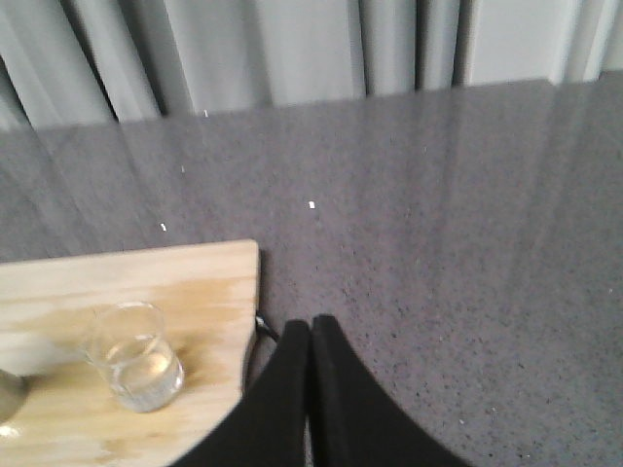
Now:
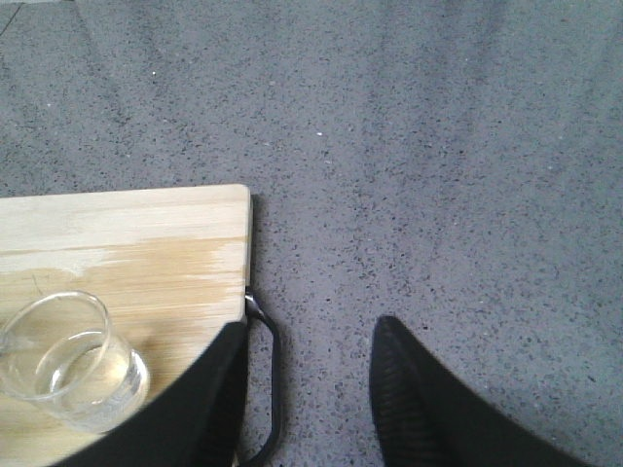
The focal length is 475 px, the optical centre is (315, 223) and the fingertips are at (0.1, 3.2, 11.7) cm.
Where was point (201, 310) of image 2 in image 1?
[222, 327]
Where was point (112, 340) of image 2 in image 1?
[161, 341]
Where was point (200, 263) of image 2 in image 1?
[220, 295]
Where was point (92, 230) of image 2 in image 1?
[138, 276]
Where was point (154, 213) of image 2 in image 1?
[185, 263]
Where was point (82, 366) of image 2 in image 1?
[139, 353]
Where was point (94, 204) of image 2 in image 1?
[139, 259]
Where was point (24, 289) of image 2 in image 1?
[87, 319]
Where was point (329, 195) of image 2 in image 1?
[320, 246]
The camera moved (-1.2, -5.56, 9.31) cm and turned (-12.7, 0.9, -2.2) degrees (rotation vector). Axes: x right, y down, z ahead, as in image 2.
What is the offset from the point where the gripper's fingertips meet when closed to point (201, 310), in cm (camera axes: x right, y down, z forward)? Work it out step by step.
Match in image 1: (222, 327)
Lens distortion: small
With the camera's turn undone = (222, 327) rotated by (12.7, -0.9, 2.2) degrees = (215, 217)
Shift in y = 217 - 310 = -93 px
Pixels from centre = 217 - 223 = -6 px
Depth = (focal length × move down - pixels from centre × move ahead) / shift = (475 × (-5.56) - (-6) × 9.31) / (-93) = (-2641 - (-55.86)) / (-93) = -2585.14 / (-93) = 27.8 cm
Right of the camera = (x - centre x) × depth / focal length = (201 - 315) × 27.8 / 475 = -6.7 cm
Down from the camera = (y - centre y) × depth / focal length = (310 - 223) × 27.8 / 475 = 5.1 cm
Offset = (right, down, depth) - fingertips = (-6.7, 5.1, 27.8) - (0.1, 3.2, 11.7) = (-6.8, 1.9, 16.1) cm
Would closing now pinch that exact spot? no
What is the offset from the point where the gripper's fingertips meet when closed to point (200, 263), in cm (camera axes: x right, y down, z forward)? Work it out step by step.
Match in image 1: (220, 295)
Lens distortion: small
With the camera's turn undone = (220, 295) rotated by (12.7, -0.9, 2.2) degrees = (212, 185)
Shift in y = 185 - 263 = -78 px
Pixels from centre = 185 - 223 = -38 px
Depth = (focal length × move down - pixels from centre × move ahead) / shift = (475 × (-5.56) - (-38) × 9.31) / (-78) = (-2641 - (-353.78)) / (-78) = -2287.22 / (-78) = 29.3 cm
Right of the camera = (x - centre x) × depth / focal length = (200 - 315) × 29.3 / 475 = -7.1 cm
Down from the camera = (y - centre y) × depth / focal length = (263 - 223) × 29.3 / 475 = 2.5 cm
Offset = (right, down, depth) - fingertips = (-7.1, 2.5, 29.3) - (0.1, 3.2, 11.7) = (-7.2, -0.7, 17.6) cm
Would closing now pinch that exact spot? no
